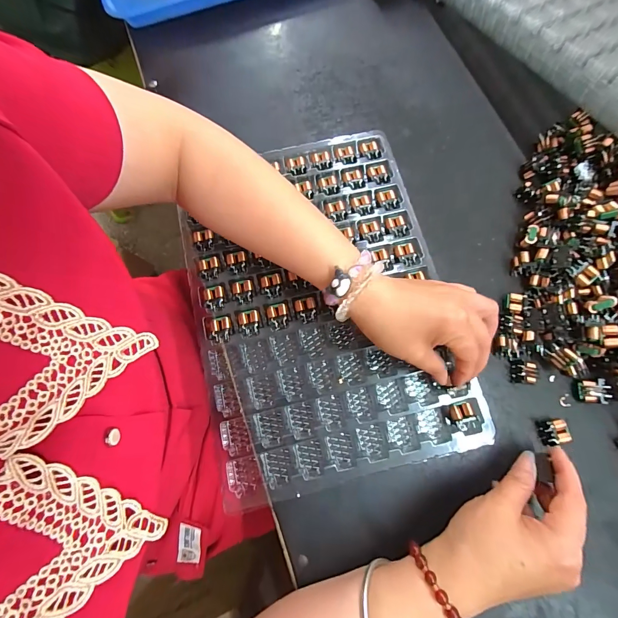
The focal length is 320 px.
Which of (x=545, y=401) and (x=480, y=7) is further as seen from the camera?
(x=480, y=7)

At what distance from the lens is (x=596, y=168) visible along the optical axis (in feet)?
1.124

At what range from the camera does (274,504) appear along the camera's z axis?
11.01 inches

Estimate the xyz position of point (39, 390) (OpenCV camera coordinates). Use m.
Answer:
(-0.144, 0.044, 0.173)

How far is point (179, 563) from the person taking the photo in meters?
0.353

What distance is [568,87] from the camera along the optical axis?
1.058ft

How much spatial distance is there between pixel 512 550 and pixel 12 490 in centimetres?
29.7

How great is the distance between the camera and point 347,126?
1.270 feet

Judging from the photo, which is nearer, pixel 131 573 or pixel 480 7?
pixel 131 573

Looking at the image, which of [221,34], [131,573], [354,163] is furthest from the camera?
[221,34]

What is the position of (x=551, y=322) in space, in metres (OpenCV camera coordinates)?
(0.223, 0.012, 0.299)

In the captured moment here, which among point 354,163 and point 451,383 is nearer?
point 451,383

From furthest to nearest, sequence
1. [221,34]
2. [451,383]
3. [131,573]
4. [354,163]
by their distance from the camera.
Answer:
[221,34], [354,163], [451,383], [131,573]

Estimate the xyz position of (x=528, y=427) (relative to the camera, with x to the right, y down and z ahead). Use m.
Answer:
(0.200, 0.108, 0.296)

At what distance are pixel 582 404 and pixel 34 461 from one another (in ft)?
1.382

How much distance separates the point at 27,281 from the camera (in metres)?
0.173

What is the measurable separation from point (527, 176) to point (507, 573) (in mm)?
366

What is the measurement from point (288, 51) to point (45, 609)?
1.831 ft

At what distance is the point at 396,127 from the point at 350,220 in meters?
0.149

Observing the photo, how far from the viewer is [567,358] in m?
0.293

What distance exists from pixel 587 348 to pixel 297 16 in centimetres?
52.6

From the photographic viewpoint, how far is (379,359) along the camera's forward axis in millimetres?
312

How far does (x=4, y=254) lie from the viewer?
16.2cm
